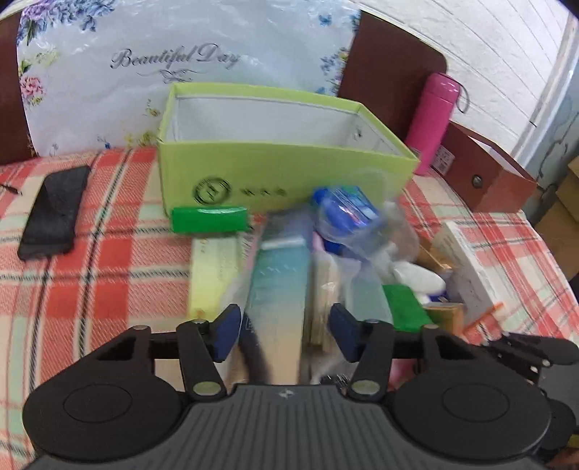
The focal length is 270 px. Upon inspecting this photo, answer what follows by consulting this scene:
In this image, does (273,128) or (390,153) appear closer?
(390,153)

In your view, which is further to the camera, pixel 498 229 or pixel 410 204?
pixel 498 229

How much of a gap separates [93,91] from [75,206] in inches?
6.81

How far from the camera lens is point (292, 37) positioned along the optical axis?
28.1 cm

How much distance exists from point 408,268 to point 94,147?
44.2 centimetres

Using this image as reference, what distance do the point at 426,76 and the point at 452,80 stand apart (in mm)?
51

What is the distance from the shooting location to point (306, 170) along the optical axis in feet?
0.814

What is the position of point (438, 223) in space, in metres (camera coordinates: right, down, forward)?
(0.236, -0.031, 0.365)

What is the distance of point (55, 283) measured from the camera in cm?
17.4

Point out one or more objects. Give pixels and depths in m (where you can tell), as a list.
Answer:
- phone (54, 213): 0.210 m
- long clear case (279, 289)
- open lime-green carton (282, 170): 0.241 m

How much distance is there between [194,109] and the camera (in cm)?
30.9

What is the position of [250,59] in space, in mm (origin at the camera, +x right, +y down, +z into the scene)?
(-47, -245, 294)

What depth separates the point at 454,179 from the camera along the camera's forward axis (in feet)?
1.470

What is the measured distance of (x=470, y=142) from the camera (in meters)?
0.395

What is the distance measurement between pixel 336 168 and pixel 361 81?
21.9cm

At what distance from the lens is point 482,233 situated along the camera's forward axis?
1.276ft

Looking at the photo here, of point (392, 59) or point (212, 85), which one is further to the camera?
point (392, 59)

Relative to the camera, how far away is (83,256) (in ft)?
0.656
